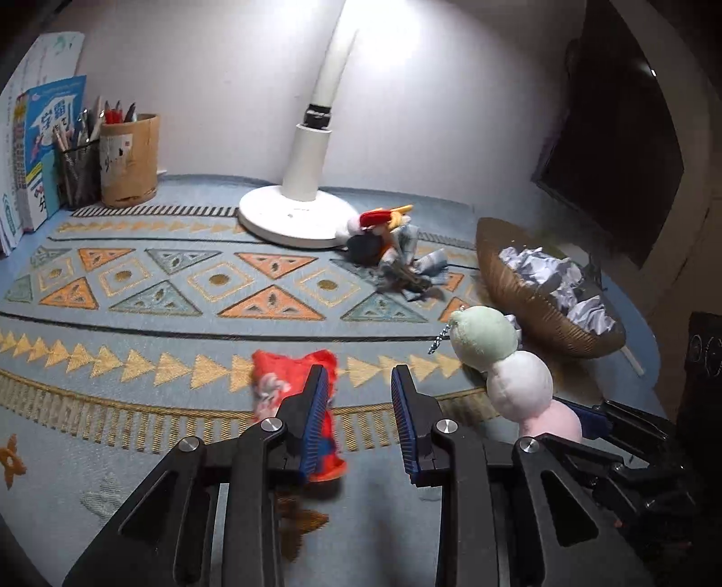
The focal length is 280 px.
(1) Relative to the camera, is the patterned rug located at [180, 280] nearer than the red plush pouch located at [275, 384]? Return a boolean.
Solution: False
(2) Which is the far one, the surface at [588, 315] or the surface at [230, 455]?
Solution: That's the surface at [588, 315].
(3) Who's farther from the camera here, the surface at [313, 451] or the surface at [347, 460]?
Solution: The farther one is the surface at [347, 460].
